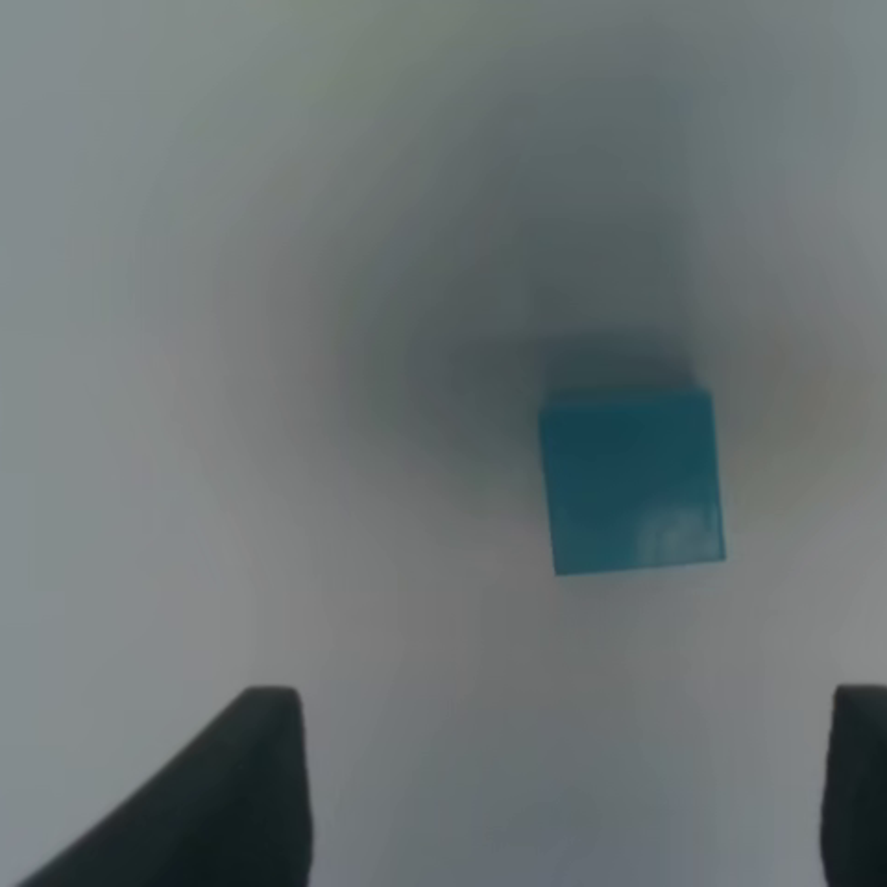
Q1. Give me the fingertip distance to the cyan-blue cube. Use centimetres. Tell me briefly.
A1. Measured at the fingertips, my distance to the cyan-blue cube is 12.3 cm.

